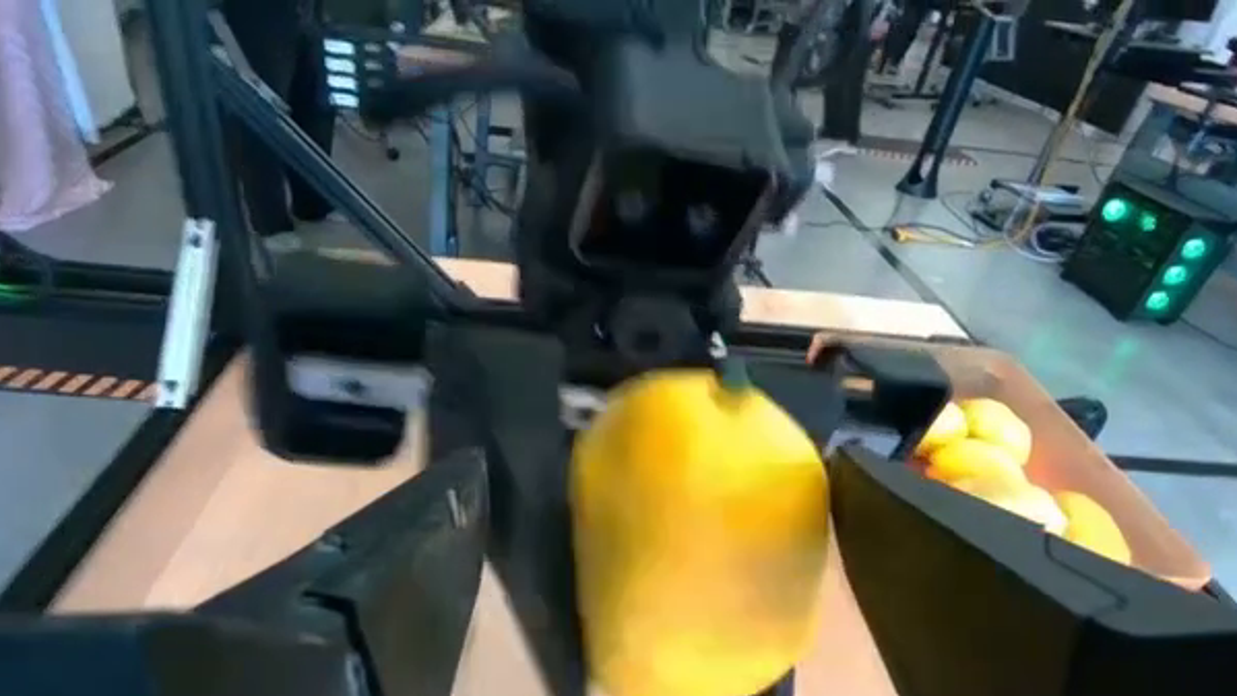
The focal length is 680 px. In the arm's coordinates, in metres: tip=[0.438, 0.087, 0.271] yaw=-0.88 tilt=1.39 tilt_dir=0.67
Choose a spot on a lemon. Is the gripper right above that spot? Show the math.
Lemon: at (699, 540)
Where the gripper would land: (657, 488)
Error right in the image ~ 0.005 m
Error up in the image ~ -0.013 m
Image right, in the arm's axes = (cos(yaw), sin(yaw)) = (cos(-0.88), sin(-0.88)) = (0.637, -0.771)
Image up, in the arm's axes = (-sin(yaw), cos(yaw)) = (0.771, 0.637)
Move = error right * image right + error up * image up = 0.005 * (0.637, -0.771) + (-0.013) * (0.771, 0.637) = (-0.007, -0.012) m
Target = tip + move = (0.438, 0.087) + (-0.007, -0.012) = (0.431, 0.075) m
Distance to move = sqrt((-0.007)**2 + (-0.012)**2) = 0.014 m
Lined up (within 0.02 m)? 0.014 < 0.02, so yes
